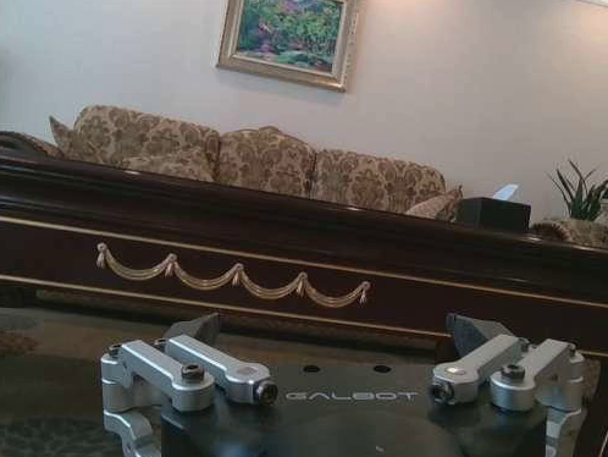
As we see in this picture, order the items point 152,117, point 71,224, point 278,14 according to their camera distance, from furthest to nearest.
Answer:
point 278,14 → point 152,117 → point 71,224

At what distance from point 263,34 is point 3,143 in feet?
5.08

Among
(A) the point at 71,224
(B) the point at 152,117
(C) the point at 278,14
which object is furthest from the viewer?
(C) the point at 278,14

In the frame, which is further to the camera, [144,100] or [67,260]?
[144,100]

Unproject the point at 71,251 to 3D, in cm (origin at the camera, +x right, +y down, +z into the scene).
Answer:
(-35.8, 3.4, 73.8)

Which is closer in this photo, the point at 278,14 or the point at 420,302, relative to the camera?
the point at 420,302

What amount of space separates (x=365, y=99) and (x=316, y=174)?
64.0cm

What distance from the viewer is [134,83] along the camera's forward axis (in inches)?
104.38

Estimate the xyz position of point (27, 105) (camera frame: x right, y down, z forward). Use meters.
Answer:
(-1.505, -0.670, 2.580)

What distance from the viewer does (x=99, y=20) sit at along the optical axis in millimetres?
2624

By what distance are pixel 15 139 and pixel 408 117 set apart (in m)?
2.04

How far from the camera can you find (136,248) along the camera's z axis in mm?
749

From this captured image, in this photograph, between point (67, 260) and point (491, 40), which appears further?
point (491, 40)

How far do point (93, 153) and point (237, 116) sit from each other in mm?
949

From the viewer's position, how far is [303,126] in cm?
277.2

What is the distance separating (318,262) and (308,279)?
0.105ft

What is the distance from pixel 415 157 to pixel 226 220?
89.44 inches

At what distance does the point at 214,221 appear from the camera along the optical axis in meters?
0.75

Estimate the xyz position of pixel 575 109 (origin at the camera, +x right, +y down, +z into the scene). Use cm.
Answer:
(173.3, -76.1, 297.1)

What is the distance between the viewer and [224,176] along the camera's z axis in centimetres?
240.1

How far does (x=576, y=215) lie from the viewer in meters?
2.68

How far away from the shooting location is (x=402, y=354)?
6.070 feet

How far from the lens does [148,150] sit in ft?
7.74
